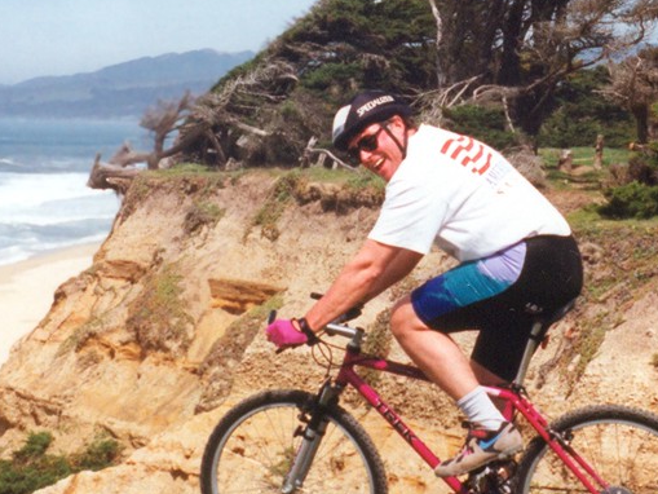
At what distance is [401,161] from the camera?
4.63m

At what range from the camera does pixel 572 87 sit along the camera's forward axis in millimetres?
22542

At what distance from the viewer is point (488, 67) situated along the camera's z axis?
848 inches

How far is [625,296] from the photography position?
9563mm

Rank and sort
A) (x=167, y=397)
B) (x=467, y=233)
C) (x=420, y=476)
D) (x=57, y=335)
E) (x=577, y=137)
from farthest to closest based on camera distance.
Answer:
(x=577, y=137) > (x=57, y=335) > (x=167, y=397) > (x=420, y=476) > (x=467, y=233)

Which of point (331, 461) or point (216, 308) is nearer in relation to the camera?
point (331, 461)

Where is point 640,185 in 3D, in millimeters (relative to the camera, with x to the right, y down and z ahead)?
(3588, -708, 11821)

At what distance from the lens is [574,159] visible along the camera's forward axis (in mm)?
18998

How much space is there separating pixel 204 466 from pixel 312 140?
17.2 m

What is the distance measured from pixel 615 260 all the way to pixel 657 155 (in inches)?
101

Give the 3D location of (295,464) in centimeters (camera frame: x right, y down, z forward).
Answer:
(-17, 108, 518)

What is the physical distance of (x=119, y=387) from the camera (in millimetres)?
15512

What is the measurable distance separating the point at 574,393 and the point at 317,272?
5.90m

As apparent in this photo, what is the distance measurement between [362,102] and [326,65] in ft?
70.1

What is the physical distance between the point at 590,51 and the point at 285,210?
6.75m

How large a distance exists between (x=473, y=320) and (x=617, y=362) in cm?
461

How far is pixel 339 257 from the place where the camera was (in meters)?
14.2

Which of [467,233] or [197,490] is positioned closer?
[467,233]

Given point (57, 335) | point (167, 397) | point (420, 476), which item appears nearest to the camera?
point (420, 476)

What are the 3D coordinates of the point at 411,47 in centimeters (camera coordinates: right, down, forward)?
(217, -523, 2682)

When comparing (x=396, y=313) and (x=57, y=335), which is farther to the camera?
(x=57, y=335)

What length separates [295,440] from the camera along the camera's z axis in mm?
5203

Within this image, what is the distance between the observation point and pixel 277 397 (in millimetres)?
5165
